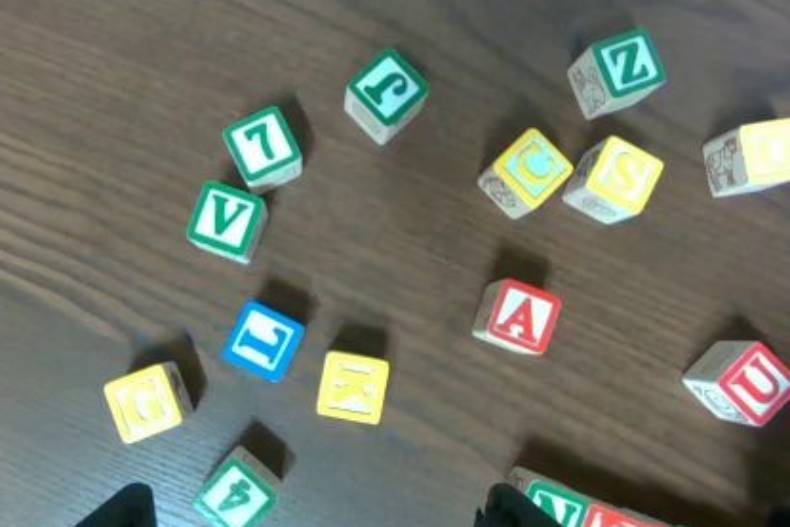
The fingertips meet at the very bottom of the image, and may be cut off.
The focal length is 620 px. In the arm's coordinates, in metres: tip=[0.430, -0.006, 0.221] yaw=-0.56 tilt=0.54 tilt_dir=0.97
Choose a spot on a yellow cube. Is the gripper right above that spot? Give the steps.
Yellow cube: pixel (349, 398)
Spot straight below the gripper: (299, 401)
Offset right in the image: about 0.024 m
Offset up in the image: about 0.005 m
Image right, in the arm's axes = (cos(yaw), sin(yaw)) = (cos(-0.56), sin(-0.56)) = (0.847, -0.531)
Image up, in the arm's axes = (-sin(yaw), cos(yaw)) = (0.531, 0.847)
Move = offset right * image right + offset up * image up = 0.024 * (0.847, -0.531) + 0.005 * (0.531, 0.847) = (0.023, -0.009) m
Target = tip + move = (0.430, -0.006) + (0.023, -0.009) = (0.453, -0.015) m
Distance to move = sqrt(0.023^2 + (-0.009)^2) = 0.025 m
Lined up (within 0.02 m)? 0.025 >= 0.02, so no
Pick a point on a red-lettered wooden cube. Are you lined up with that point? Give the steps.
Red-lettered wooden cube: pixel (518, 311)
Spot straight below the gripper: (299, 401)
Offset right in the image: about 0.104 m
Offset up in the image: about 0.046 m
Image right, in the arm's axes = (cos(yaw), sin(yaw)) = (cos(-0.56), sin(-0.56)) = (0.847, -0.531)
Image up, in the arm's axes = (-sin(yaw), cos(yaw)) = (0.531, 0.847)
Move = offset right * image right + offset up * image up = 0.104 * (0.847, -0.531) + 0.046 * (0.531, 0.847) = (0.113, -0.016) m
Target = tip + move = (0.430, -0.006) + (0.113, -0.016) = (0.543, -0.022) m
Distance to move = sqrt(0.113^2 + (-0.016)^2) = 0.114 m
Lined up (within 0.02 m)? 0.114 >= 0.02, so no
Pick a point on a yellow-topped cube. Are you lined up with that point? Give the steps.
Yellow-topped cube: pixel (610, 187)
Spot straight below the gripper: (299, 401)
Offset right in the image: about 0.149 m
Offset up in the image: about 0.107 m
Image right, in the arm's axes = (cos(yaw), sin(yaw)) = (cos(-0.56), sin(-0.56)) = (0.847, -0.531)
Image up, in the arm's axes = (-sin(yaw), cos(yaw)) = (0.531, 0.847)
Move = offset right * image right + offset up * image up = 0.149 * (0.847, -0.531) + 0.107 * (0.531, 0.847) = (0.183, 0.012) m
Target = tip + move = (0.430, -0.006) + (0.183, 0.012) = (0.613, 0.006) m
Distance to move = sqrt(0.183^2 + 0.012^2) = 0.183 m
Lined up (within 0.02 m)? 0.183 >= 0.02, so no
